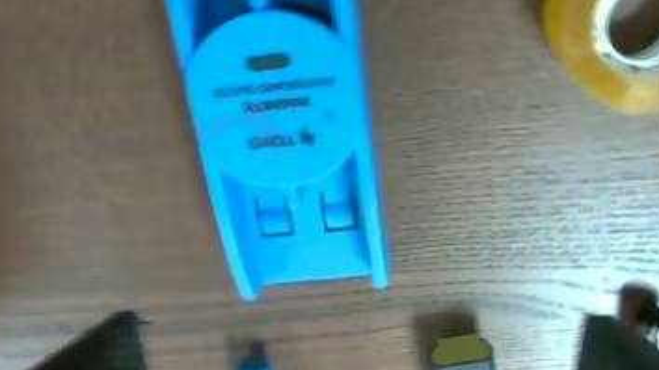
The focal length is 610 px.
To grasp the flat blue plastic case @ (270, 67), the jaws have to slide left.
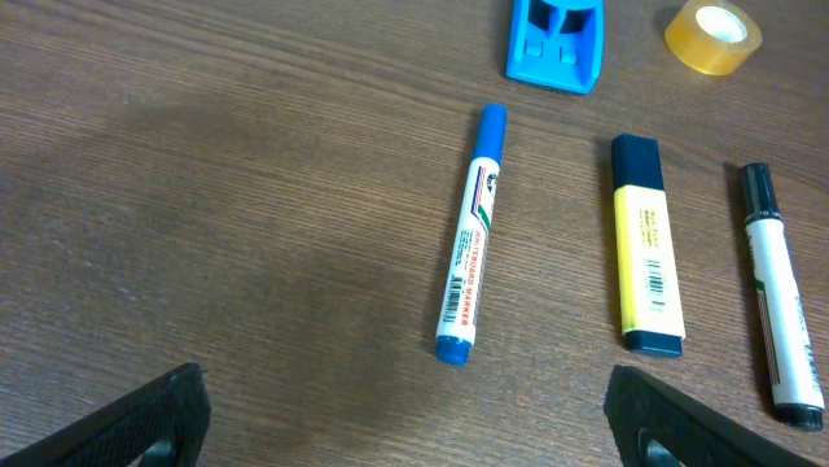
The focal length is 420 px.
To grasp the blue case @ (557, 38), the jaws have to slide right.
